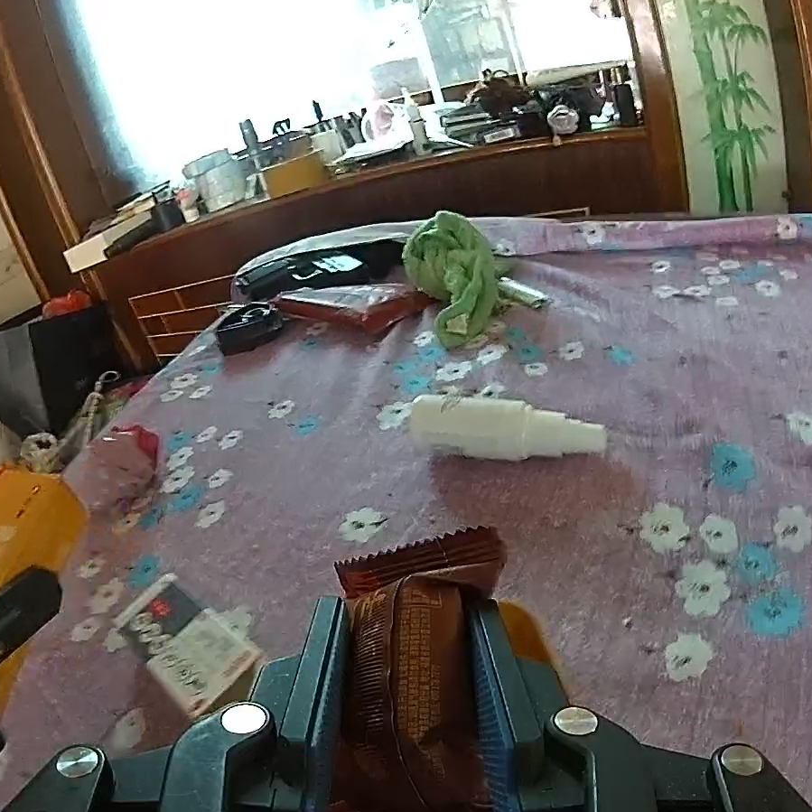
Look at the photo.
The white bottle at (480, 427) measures 3.0 centimeters across.
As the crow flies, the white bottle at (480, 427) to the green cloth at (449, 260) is 22.0 centimeters.
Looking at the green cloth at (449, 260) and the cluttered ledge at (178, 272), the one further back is the cluttered ledge.
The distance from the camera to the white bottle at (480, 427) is 27.3 centimeters.
